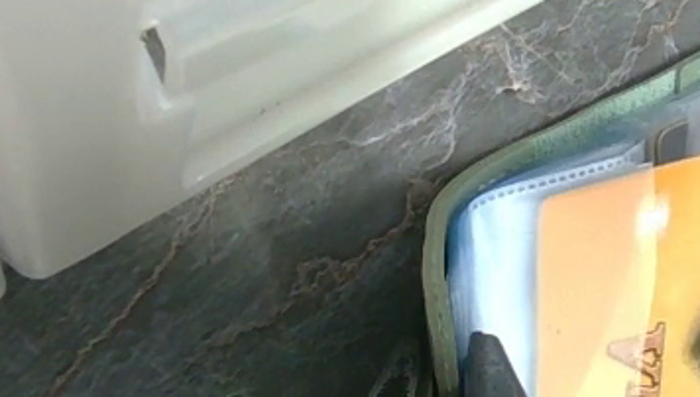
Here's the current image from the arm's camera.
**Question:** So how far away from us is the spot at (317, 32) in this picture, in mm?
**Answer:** Roughly 79 mm.

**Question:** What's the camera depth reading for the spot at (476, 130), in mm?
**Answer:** Roughly 148 mm.

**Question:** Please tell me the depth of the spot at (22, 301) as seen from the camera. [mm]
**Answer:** Roughly 111 mm.

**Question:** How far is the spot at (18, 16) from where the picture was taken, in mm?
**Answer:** Roughly 45 mm.

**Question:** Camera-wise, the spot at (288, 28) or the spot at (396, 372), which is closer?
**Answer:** The spot at (288, 28).

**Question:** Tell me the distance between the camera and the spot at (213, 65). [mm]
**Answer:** Roughly 70 mm.

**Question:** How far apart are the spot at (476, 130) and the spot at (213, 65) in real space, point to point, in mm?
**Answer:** Roughly 85 mm.

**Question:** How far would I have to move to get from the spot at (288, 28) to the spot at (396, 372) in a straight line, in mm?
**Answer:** Roughly 61 mm.

